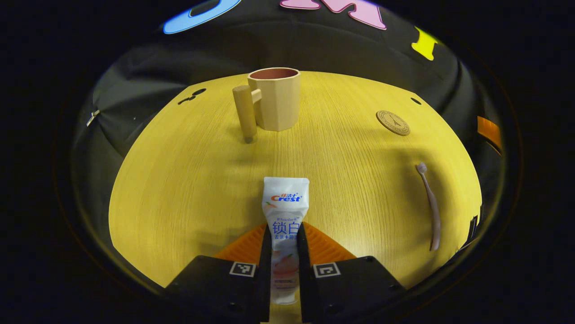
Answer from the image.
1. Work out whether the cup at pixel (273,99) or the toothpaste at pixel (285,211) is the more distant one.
the cup
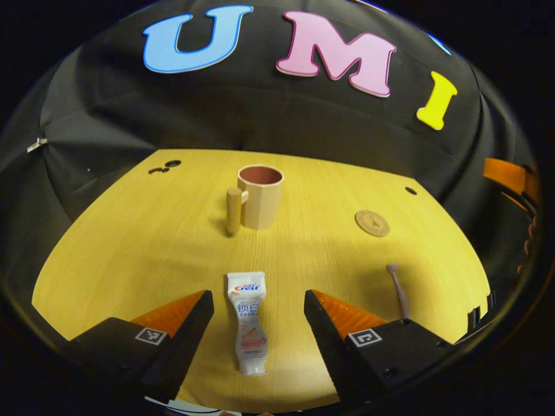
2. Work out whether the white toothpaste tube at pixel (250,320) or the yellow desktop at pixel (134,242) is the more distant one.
the yellow desktop
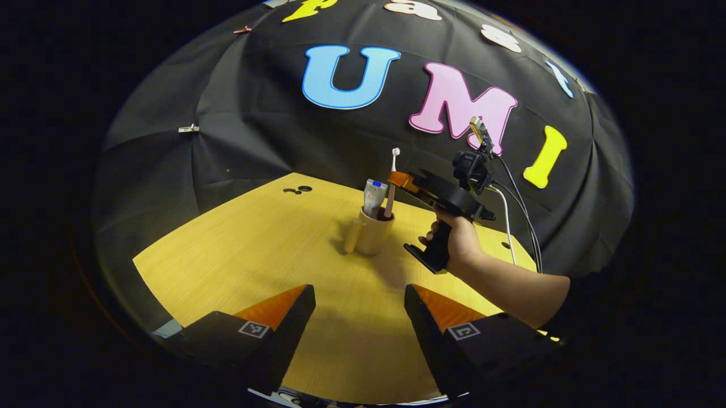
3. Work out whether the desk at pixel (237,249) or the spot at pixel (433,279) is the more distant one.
the spot at pixel (433,279)
